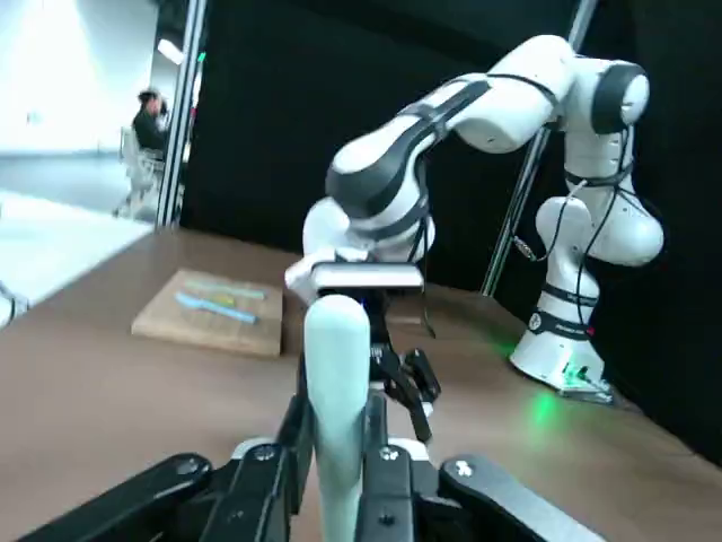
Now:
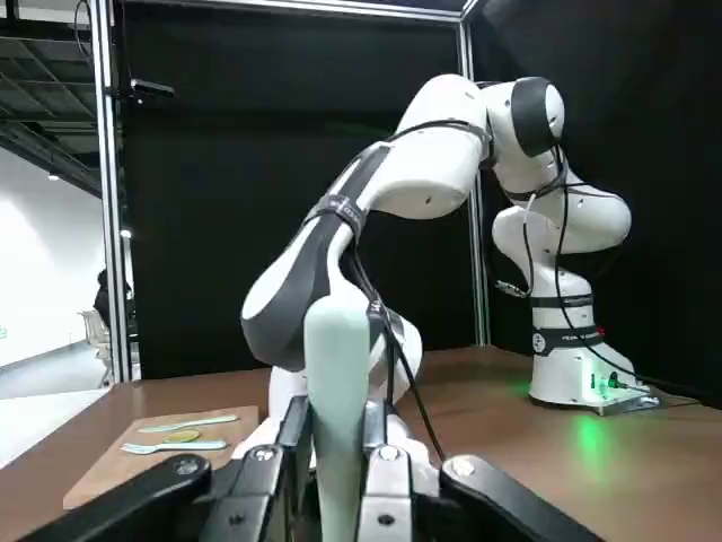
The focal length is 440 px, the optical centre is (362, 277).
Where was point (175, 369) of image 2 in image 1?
[212, 228]
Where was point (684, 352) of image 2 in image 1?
[650, 370]
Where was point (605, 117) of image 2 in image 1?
[688, 138]
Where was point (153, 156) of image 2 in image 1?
[242, 16]
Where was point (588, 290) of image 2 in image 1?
[595, 295]
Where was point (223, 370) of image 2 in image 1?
[253, 243]
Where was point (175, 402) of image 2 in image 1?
[211, 262]
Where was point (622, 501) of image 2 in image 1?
[545, 466]
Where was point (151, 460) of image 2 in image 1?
[197, 314]
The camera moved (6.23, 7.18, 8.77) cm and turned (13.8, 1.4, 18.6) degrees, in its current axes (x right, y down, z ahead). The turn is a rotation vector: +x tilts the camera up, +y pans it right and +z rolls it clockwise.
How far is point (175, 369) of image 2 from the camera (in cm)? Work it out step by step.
Same point in image 1: (212, 228)
Lens distortion: small
With the camera's turn undone = (212, 228) rotated by (-13.8, -1.4, -18.6) degrees = (207, 386)
Shift in x = 207 - 175 = 32 px
Pixels from centre = 207 - 362 = -155 px
Depth = (focal length × move right - pixels from centre × move ahead) / shift = (440 × 6.23 - (-155) × 8.77) / 32 = (2741.2 - (-1359.35)) / 32 = 4100.55 / 32 = 128.1 cm
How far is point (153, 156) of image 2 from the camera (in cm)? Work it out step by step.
Same point in image 1: (242, 16)
Lens distortion: small
With the camera's turn undone = (242, 16) rotated by (-13.8, -1.4, -18.6) degrees = (187, 188)
Shift in x = 187 - 153 = 34 px
Pixels from centre = 187 - 362 = -175 px
Depth = (focal length × move right - pixels from centre × move ahead) / shift = (440 × 6.23 - (-175) × 8.77) / 34 = (2741.2 - (-1534.75)) / 34 = 4275.95 / 34 = 125.8 cm
